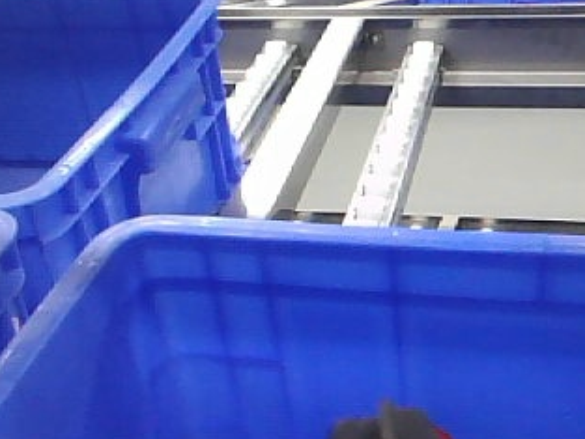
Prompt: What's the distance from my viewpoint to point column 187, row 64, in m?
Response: 0.681 meters.

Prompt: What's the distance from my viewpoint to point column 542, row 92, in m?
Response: 1.057 meters.

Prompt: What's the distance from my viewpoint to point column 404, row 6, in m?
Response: 1.099 meters.

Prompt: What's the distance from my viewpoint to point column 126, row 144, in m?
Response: 0.588 meters.

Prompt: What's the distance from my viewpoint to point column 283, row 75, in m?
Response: 1.066 meters.

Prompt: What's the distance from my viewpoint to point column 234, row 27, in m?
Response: 1.130 meters.

